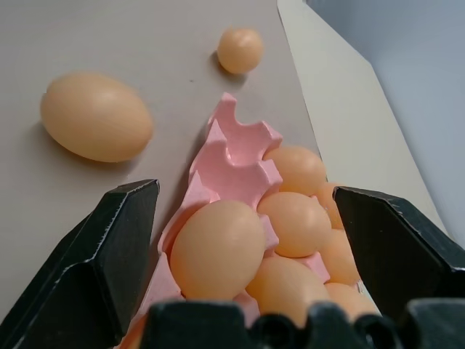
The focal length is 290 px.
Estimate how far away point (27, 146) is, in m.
0.128
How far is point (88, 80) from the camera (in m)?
0.126
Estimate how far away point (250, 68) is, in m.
0.257
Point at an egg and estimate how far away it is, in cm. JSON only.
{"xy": [218, 248], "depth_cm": 11.9}
